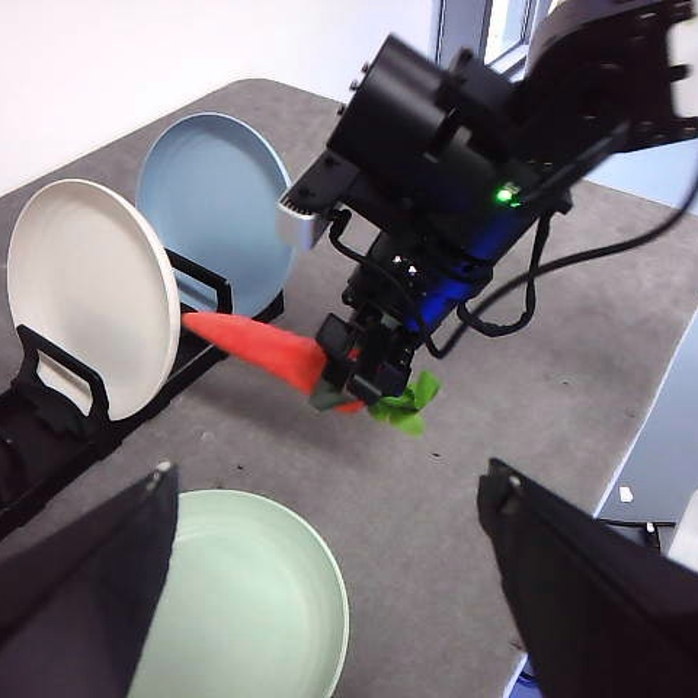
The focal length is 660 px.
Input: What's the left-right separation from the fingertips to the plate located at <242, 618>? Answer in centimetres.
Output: left by 6.3 centimetres
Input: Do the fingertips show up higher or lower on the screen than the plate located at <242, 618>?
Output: higher
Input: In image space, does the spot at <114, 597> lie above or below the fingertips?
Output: below
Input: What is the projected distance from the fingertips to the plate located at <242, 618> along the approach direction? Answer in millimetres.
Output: 251 millimetres
